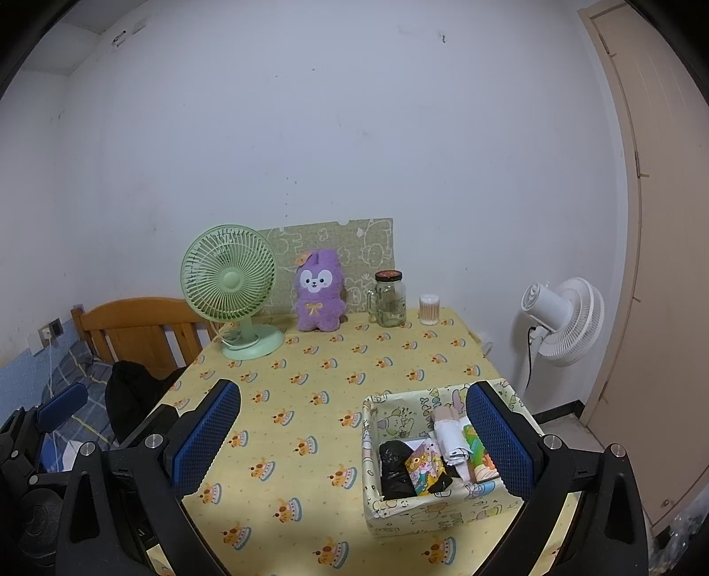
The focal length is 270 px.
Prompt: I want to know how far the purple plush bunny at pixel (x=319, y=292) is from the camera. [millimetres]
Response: 714 millimetres

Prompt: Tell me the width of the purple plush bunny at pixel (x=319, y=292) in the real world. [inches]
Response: 5.2 inches

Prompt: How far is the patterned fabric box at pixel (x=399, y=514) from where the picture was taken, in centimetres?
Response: 18.5 centimetres

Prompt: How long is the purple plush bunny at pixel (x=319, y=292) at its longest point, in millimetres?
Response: 226 millimetres

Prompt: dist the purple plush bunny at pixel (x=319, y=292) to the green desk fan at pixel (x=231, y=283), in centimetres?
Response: 25.6 centimetres

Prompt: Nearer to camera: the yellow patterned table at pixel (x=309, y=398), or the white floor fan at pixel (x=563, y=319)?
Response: the yellow patterned table

